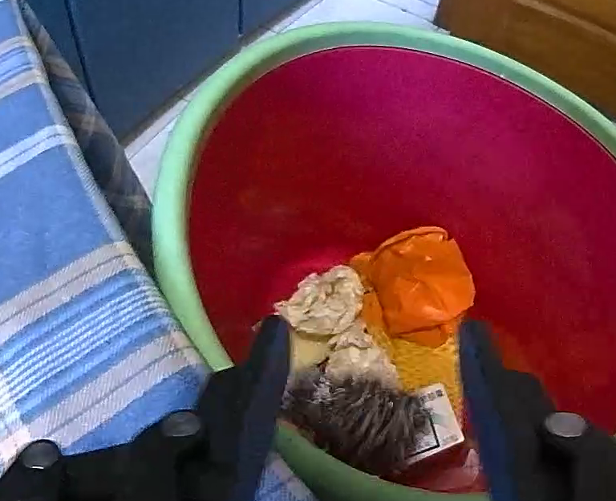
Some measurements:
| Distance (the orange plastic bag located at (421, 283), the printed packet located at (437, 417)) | 4.1in |
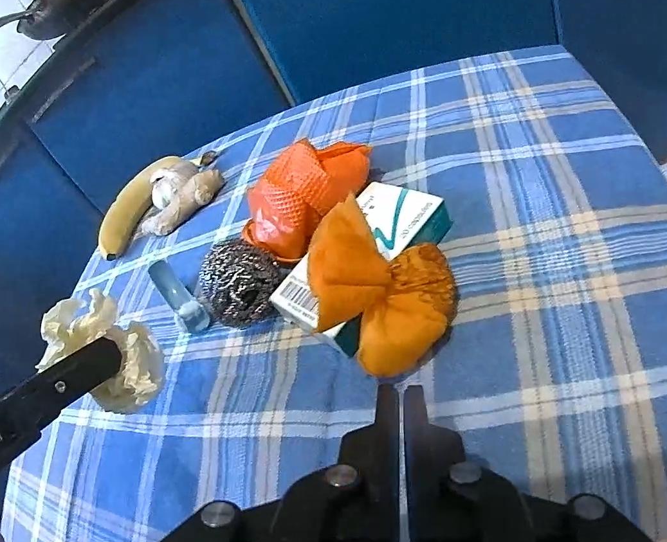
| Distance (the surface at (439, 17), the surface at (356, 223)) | 20.4in |
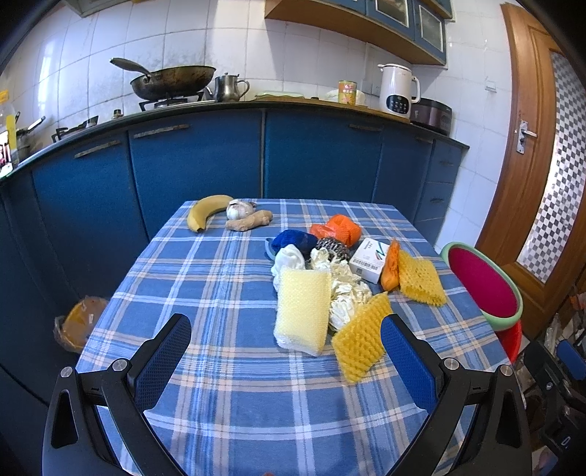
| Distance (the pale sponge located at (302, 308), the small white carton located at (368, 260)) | 6.0in |
